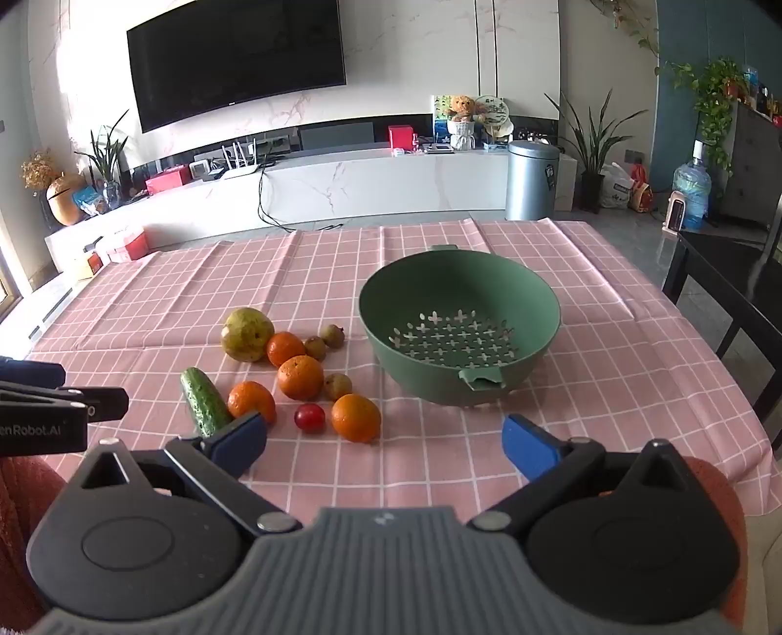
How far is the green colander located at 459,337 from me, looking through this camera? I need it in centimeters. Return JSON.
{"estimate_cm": 41.4}
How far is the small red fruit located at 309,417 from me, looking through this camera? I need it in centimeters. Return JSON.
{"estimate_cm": 31.7}
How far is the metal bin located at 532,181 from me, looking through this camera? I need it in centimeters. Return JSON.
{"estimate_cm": 145.3}
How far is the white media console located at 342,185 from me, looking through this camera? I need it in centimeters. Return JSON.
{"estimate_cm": 169.6}
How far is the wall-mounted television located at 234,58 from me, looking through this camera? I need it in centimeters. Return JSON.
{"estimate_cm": 134.1}
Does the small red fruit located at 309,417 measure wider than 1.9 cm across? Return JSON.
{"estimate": true}
